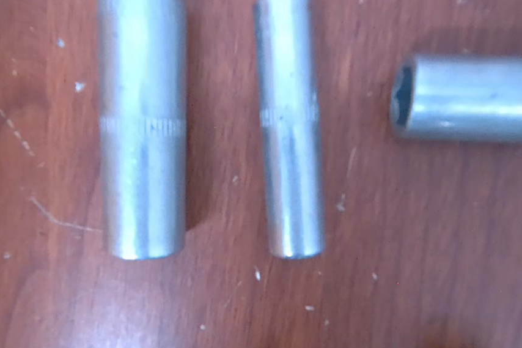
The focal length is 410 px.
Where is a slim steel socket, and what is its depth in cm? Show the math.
Position in the image: (142, 4)
Opposite edges: (100, 117), (185, 117)
Apparent size = 185 - 100 = 85 px
Physical size ≈ 1.6 cm
Distance from the camera = focal length · physical size / apparent size = 410 · 1.6 / 85 = 7.7 cm
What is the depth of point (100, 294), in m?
0.10
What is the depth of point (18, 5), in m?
0.09
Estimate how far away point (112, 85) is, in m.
0.08
